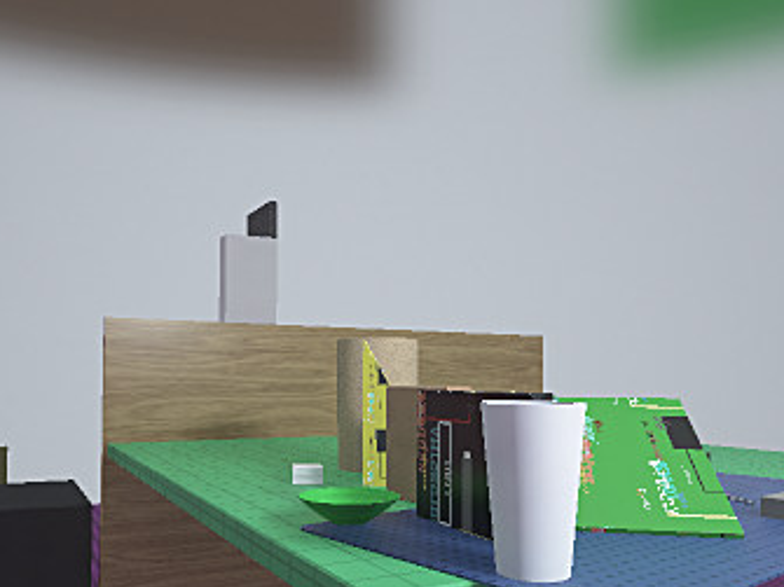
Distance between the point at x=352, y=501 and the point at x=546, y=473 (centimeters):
26.0 cm
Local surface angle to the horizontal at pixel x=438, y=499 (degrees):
90 degrees
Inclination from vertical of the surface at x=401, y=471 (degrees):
0 degrees
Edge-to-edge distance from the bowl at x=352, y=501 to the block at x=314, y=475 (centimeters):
19.1 cm
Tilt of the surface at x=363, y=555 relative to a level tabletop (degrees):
3 degrees
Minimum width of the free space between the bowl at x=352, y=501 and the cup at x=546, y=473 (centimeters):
13.1 cm
